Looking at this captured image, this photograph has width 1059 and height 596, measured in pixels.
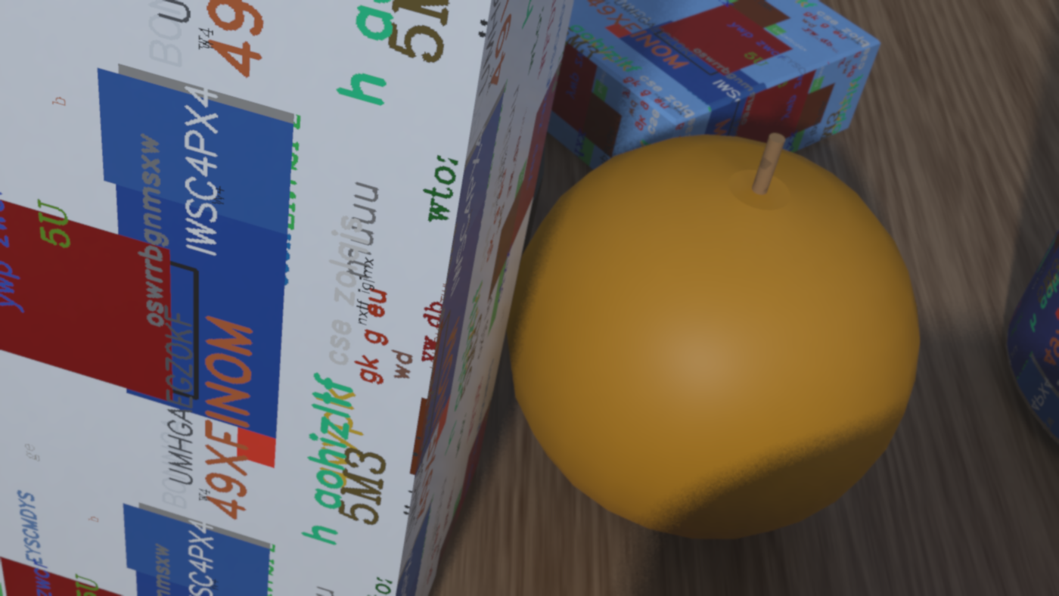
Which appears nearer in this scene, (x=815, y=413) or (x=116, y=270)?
(x=116, y=270)

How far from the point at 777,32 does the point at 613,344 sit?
14.7 centimetres

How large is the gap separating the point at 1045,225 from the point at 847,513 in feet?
0.388

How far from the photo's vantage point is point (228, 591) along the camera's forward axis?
0.194 meters

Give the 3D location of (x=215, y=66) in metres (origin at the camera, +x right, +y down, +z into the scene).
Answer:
(-0.031, -0.023, 0.136)

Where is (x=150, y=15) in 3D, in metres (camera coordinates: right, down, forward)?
(-0.036, -0.027, 0.134)

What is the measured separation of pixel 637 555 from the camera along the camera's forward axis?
24.5cm

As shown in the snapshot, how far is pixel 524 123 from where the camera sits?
17.4cm

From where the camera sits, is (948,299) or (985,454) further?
(948,299)

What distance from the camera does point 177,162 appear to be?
0.145 meters

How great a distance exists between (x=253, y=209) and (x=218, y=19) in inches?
0.89

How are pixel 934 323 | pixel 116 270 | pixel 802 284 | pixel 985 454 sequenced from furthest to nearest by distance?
pixel 934 323 > pixel 985 454 > pixel 802 284 > pixel 116 270

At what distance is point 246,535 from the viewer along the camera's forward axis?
184 millimetres

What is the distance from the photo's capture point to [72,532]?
19.4 centimetres

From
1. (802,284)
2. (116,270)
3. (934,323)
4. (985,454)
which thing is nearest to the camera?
(116,270)

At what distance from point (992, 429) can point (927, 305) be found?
0.037 m

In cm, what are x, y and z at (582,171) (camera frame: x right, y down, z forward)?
(1.2, -3.0, 32.5)

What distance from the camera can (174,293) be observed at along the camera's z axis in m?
0.158

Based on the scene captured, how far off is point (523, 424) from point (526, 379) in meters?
0.036

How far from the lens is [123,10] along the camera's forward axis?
134 mm

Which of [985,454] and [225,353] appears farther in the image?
[985,454]

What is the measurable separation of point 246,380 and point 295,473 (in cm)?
1.6

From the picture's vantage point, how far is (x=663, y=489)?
0.714ft
